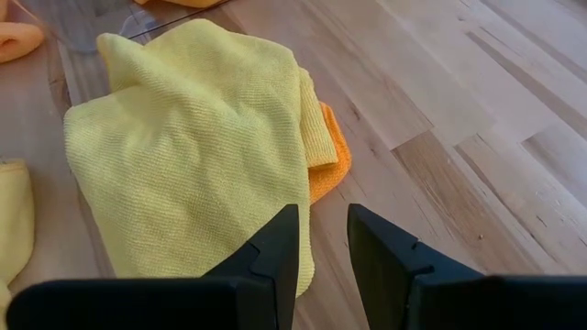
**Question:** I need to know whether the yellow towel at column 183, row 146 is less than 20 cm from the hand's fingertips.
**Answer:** yes

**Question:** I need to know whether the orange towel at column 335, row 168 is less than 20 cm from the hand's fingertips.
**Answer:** yes

